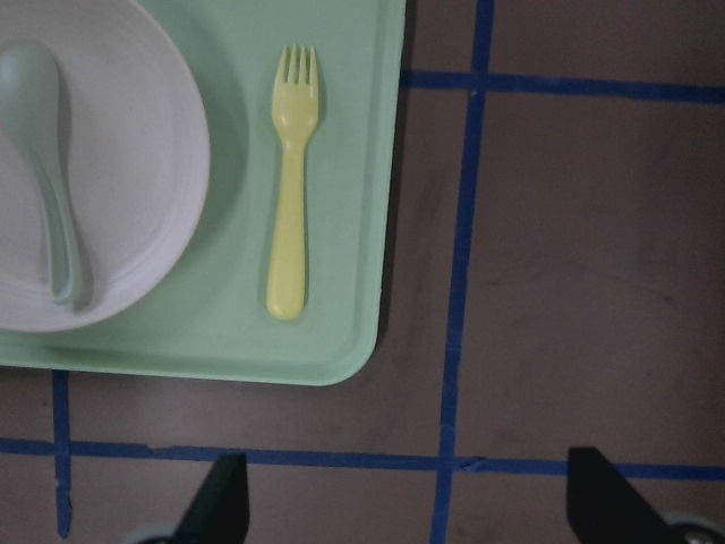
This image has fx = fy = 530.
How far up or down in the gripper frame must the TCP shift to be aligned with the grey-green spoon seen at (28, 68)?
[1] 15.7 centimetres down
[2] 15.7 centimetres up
2

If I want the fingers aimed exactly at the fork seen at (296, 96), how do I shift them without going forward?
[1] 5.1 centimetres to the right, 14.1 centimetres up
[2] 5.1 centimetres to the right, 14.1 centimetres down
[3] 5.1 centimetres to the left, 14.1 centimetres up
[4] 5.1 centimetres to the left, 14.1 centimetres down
3

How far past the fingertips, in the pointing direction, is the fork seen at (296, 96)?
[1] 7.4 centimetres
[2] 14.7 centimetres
2

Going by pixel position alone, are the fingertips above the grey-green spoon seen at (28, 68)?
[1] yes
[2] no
2

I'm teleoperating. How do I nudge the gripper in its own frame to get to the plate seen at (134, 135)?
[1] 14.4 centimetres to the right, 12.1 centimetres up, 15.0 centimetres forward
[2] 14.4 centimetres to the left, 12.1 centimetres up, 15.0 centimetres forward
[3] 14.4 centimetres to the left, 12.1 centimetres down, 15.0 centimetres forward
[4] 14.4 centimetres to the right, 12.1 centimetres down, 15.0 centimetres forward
2

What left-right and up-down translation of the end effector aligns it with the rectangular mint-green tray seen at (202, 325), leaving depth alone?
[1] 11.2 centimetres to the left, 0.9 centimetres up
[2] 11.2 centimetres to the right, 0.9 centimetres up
1

